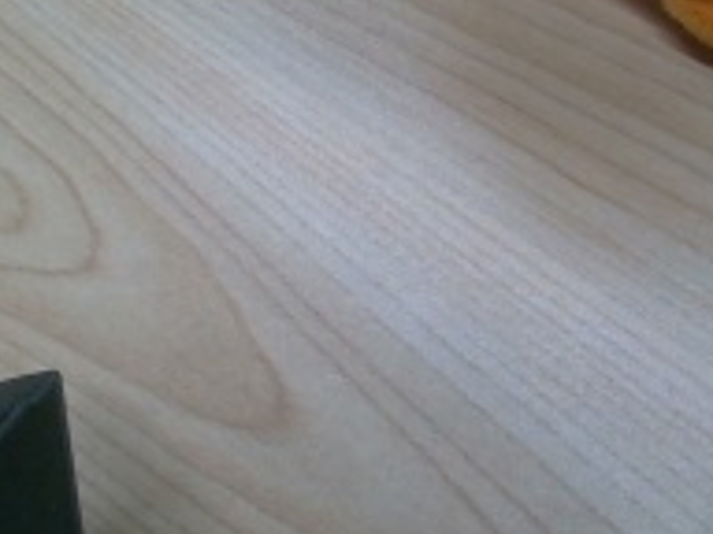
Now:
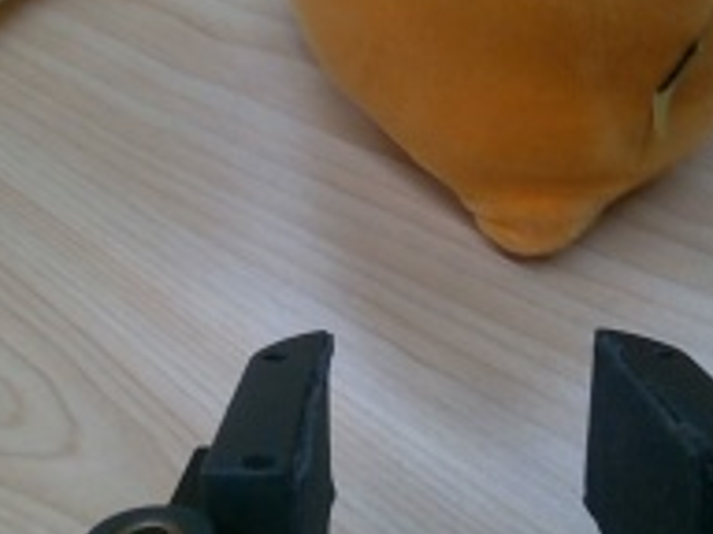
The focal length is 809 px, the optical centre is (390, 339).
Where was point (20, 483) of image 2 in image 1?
[18, 306]
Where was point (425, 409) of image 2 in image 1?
[586, 247]
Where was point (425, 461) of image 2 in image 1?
[586, 316]
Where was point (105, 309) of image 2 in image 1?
[148, 92]
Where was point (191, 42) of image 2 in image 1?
out of view
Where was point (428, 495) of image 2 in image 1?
[591, 361]
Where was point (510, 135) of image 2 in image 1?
out of view
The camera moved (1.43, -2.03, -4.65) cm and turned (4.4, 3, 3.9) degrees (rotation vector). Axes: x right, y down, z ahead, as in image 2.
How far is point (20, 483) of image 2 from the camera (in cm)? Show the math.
Match in image 1: (18, 306)
Lens distortion: small
With the camera's turn undone = (18, 306) rotated by (-4.4, -3, -3.9) degrees = (-34, 396)
Parallax in y = 396 - 483 = -87 px
Pixels from centre = 396 - 339 = 57 px
Depth = (focal length * move down - pixels from centre * move ahead) / parallax = (809 * (-2.03) - 57 * (-4.65)) / (-87) = (-1642.27 - (-265.05)) / (-87) = -1377.22 / (-87) = 15.8 cm
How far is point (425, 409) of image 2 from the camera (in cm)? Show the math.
Match in image 1: (586, 247)
Lens distortion: small
With the camera's turn undone = (586, 247) rotated by (-4.4, -3, -3.9) degrees = (536, 299)
Parallax in x = 536 - 425 = 111 px
Pixels from centre = 536 - 390 = 146 px
Depth = (focal length * move right - pixels from centre * move ahead) / parallax = (809 * 1.43 - 146 * (-4.65)) / 111 = (1156.87 - (-678.9)) / 111 = 1835.77 / 111 = 16.5 cm
